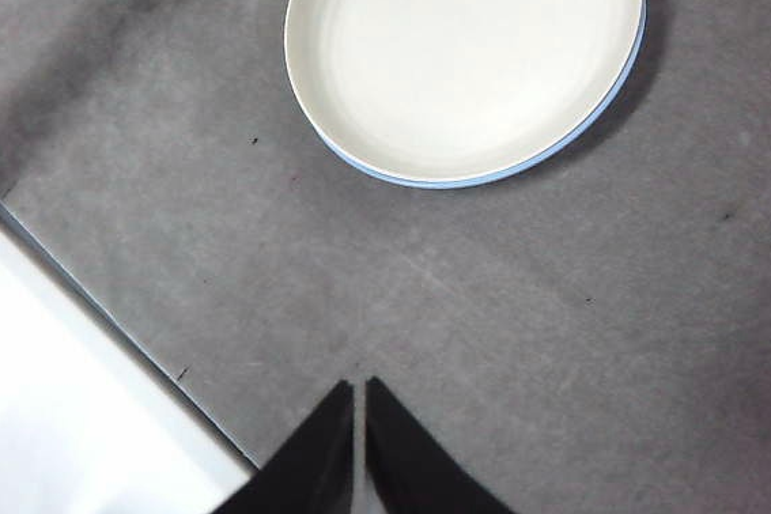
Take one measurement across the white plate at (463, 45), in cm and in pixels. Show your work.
Real size ≈ 20.3 cm
Edges: (286, 58), (635, 58)
Apparent size = 635 - 286 = 349 px
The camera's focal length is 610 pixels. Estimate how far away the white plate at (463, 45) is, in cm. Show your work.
Depth = focal length × real size / apparent size = 610 × 20.3 / 349 = 35.5 cm
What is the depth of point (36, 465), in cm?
39.2
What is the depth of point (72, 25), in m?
0.498
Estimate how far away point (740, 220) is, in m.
0.297
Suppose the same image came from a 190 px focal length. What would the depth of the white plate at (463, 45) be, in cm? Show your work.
Depth = focal length × real size / apparent size = 190 × 20.3 / 349 = 11.1 cm
